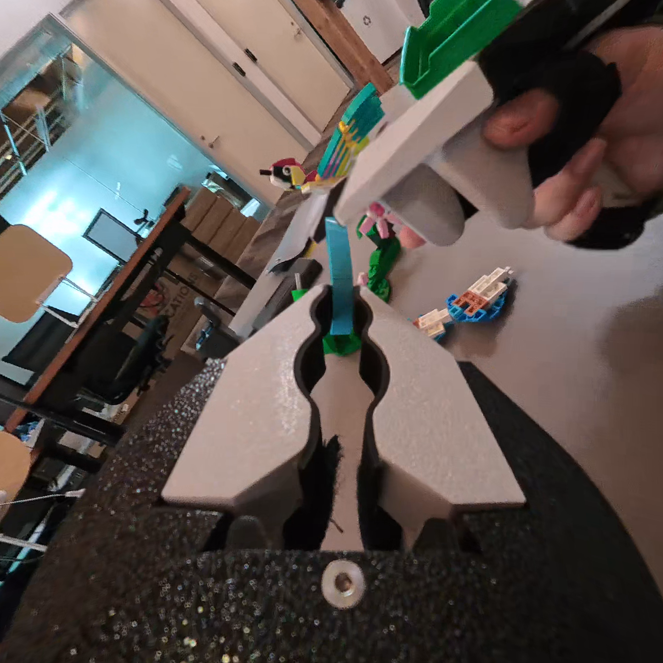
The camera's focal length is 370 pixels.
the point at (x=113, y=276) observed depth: 353 centimetres
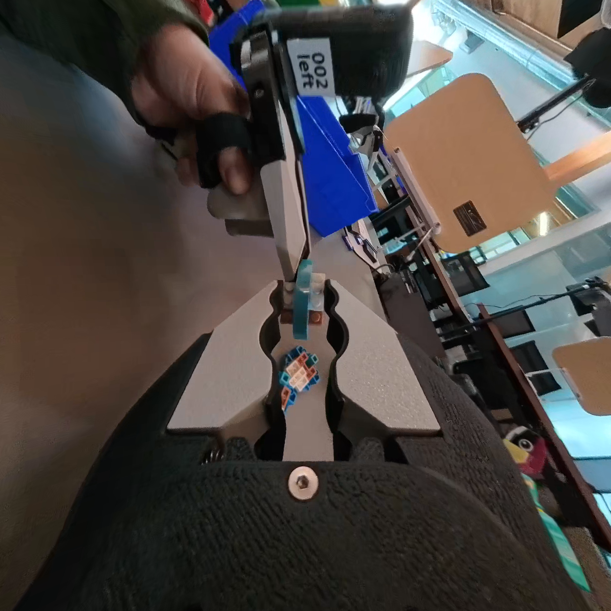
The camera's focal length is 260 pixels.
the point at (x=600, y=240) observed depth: 305 centimetres
